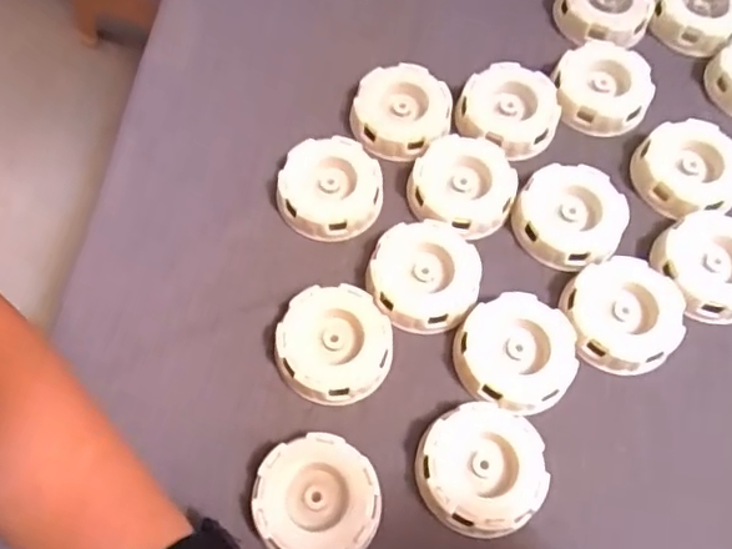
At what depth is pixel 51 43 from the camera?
1.450 meters

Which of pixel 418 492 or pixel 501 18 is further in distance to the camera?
pixel 501 18

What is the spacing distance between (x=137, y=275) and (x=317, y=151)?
12.9 centimetres

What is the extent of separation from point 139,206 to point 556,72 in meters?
0.282

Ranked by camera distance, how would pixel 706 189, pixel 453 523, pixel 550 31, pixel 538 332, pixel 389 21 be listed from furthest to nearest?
pixel 389 21 > pixel 550 31 > pixel 706 189 > pixel 538 332 > pixel 453 523

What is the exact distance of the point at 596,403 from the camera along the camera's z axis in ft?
1.283

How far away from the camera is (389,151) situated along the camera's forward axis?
43.7 centimetres

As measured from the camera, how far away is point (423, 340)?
15.57 inches

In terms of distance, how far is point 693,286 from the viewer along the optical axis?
1.323 ft

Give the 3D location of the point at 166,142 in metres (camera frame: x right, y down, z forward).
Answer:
(-0.127, -0.084, 0.439)

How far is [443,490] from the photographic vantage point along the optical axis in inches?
13.39

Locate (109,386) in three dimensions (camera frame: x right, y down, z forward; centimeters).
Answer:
(-13.7, 5.9, 36.7)

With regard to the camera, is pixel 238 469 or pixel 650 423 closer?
pixel 238 469

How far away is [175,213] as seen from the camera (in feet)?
1.375

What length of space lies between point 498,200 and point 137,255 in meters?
0.213

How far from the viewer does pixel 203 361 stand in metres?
0.381

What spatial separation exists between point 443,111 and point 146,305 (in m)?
0.215

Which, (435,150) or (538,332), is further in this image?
(435,150)

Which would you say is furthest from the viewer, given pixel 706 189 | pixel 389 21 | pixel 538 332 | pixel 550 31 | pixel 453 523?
pixel 389 21

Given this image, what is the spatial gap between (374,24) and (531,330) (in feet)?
0.997

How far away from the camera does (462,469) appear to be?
13.80 inches

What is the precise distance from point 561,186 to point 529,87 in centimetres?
7.1

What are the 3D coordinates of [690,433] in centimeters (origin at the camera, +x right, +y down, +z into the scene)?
(17.9, 8.8, 39.9)
